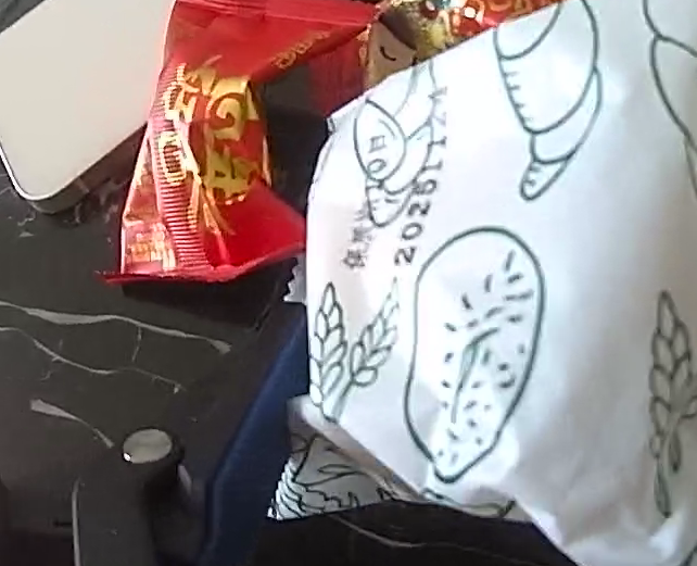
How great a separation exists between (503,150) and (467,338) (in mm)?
23

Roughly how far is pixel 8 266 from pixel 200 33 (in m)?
0.077

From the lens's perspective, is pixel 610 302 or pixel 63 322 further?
pixel 63 322

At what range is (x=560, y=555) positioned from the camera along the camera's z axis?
114 mm

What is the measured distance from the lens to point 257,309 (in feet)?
0.467

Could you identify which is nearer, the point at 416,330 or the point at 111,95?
the point at 416,330

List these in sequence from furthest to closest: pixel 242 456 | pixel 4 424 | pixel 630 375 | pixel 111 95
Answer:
pixel 111 95 → pixel 4 424 → pixel 242 456 → pixel 630 375

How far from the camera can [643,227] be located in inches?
2.70

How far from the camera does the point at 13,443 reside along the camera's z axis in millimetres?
139

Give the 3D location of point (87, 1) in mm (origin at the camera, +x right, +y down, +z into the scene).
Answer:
(-82, -78, 177)

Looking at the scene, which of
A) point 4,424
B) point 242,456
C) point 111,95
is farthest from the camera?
point 111,95

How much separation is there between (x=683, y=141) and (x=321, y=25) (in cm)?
8.5

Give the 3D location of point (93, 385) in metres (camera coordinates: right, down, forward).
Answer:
(-0.057, 0.025, 0.141)

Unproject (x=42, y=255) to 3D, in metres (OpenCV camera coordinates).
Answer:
(-0.077, -0.003, 0.156)

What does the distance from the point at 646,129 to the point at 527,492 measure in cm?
4.4

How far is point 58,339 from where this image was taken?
0.147 m

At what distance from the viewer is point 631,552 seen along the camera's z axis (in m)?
0.067

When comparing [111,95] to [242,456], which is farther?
[111,95]

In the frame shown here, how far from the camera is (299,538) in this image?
12.3cm

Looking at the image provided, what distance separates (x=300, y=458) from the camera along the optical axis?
0.106 metres

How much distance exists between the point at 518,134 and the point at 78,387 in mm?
113

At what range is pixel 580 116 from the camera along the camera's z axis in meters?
0.074

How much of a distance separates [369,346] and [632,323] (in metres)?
0.035
